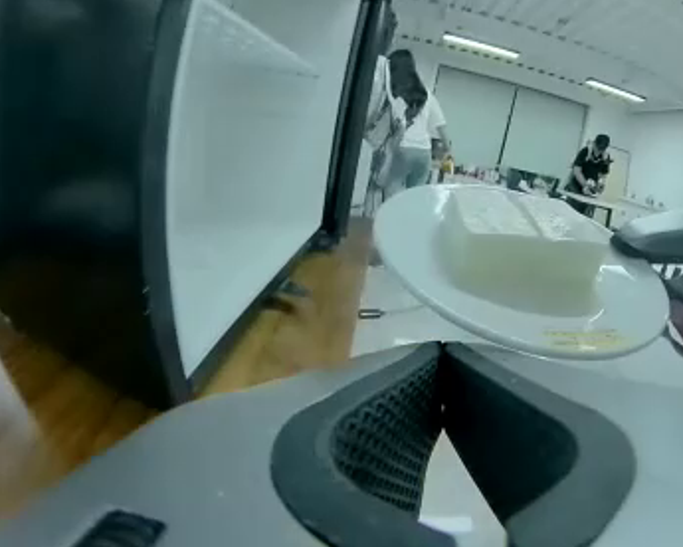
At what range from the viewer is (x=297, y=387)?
0.084m

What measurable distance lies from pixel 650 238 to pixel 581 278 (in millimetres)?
56

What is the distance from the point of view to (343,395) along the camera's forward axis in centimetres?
7.9

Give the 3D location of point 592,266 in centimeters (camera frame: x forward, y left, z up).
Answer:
(11.7, -12.5, -0.3)

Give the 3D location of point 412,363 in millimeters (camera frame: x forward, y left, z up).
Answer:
(94, -21, -29)

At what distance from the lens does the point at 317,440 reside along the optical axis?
6.3 centimetres

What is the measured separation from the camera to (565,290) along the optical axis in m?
0.126

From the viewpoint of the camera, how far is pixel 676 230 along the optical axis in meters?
0.098

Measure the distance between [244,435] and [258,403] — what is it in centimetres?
1.2

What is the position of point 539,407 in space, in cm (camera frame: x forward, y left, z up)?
(6.0, -4.4, -3.5)

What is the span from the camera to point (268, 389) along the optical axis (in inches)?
3.28

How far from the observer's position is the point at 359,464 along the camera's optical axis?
0.078m

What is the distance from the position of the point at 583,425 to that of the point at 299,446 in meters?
0.060

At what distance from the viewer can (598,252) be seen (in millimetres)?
114

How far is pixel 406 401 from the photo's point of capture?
90mm
